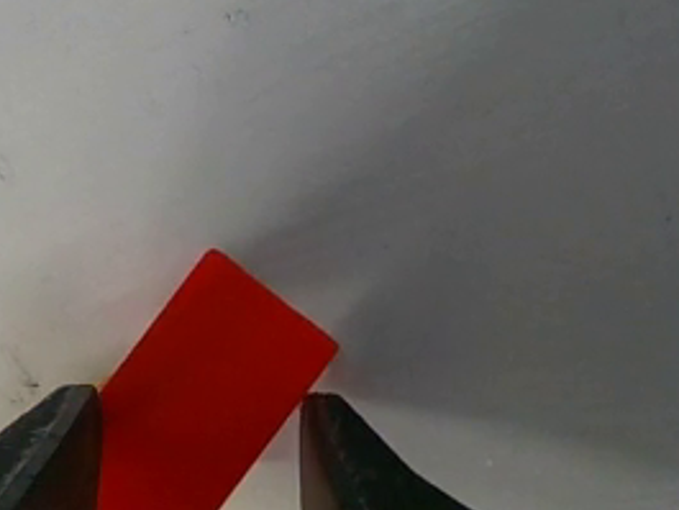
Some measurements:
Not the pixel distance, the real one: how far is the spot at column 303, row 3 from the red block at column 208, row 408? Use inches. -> 2.4
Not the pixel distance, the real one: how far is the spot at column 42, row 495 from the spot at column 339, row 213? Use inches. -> 2.2
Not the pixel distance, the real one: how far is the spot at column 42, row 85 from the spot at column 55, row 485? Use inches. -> 2.6
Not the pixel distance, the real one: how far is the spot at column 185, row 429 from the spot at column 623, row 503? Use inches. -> 2.5
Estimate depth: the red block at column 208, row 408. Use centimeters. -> 14.9
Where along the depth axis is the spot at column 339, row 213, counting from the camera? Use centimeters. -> 13.9
